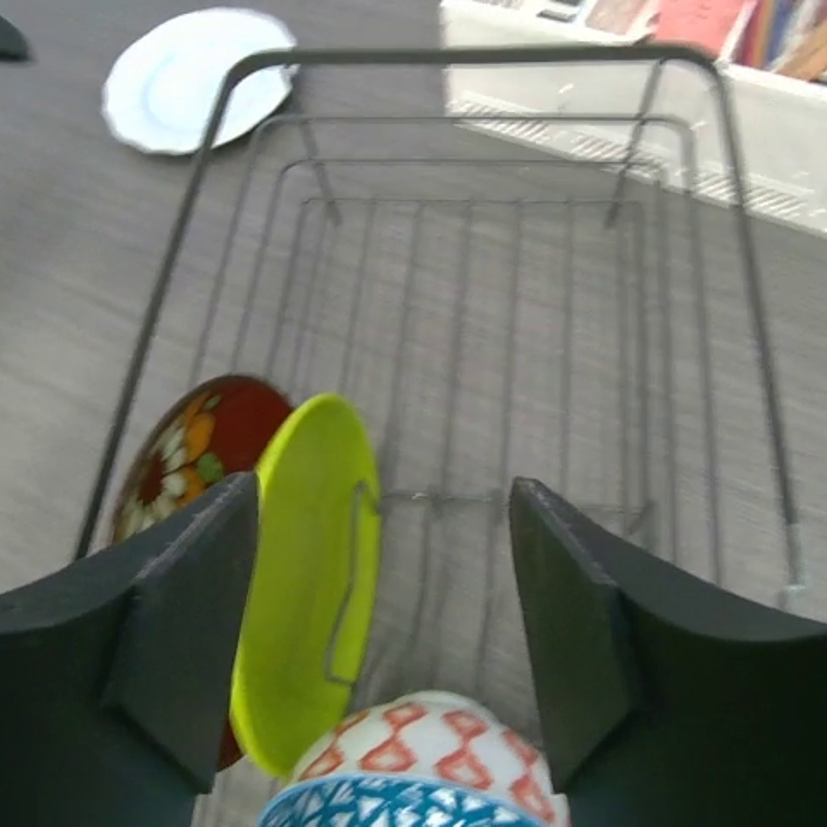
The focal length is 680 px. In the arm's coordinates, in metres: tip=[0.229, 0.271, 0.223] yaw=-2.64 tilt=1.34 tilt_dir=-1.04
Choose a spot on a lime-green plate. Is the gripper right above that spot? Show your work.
Lime-green plate: pixel (297, 667)
Spot straight below the gripper: (451, 635)
Error right in the image ≈ -0.053 m
Error up in the image ≈ -0.024 m
Image right, in the arm's axes = (cos(yaw), sin(yaw)) = (cos(-2.64), sin(-2.64)) = (-0.877, -0.481)
Image up, in the arm's axes = (-sin(yaw), cos(yaw)) = (0.481, -0.877)
Move = error right * image right + error up * image up = -0.053 * (-0.877, -0.481) + (-0.024) * (0.481, -0.877) = (0.035, 0.047) m
Target = tip + move = (0.229, 0.271) + (0.035, 0.047) = (0.264, 0.318) m
Distance to move = sqrt(0.035^2 + 0.047^2) = 0.059 m
Lined up (within 0.02 m)? 0.059 >= 0.02, so no
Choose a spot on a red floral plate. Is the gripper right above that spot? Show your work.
Red floral plate: pixel (216, 431)
Spot straight below the gripper: (451, 635)
Error right in the image ≈ -0.082 m
Error up in the image ≈ 0.062 m
Image right, in the arm's axes = (cos(yaw), sin(yaw)) = (cos(-2.64), sin(-2.64)) = (-0.877, -0.481)
Image up, in the arm's axes = (-sin(yaw), cos(yaw)) = (0.481, -0.877)
Move = error right * image right + error up * image up = -0.082 * (-0.877, -0.481) + 0.062 * (0.481, -0.877) = (0.102, -0.015) m
Target = tip + move = (0.229, 0.271) + (0.102, -0.015) = (0.331, 0.256) m
Distance to move = sqrt(0.102^2 + (-0.015)^2) = 0.103 m
Lined up (within 0.02 m)? 0.103 >= 0.02, so no
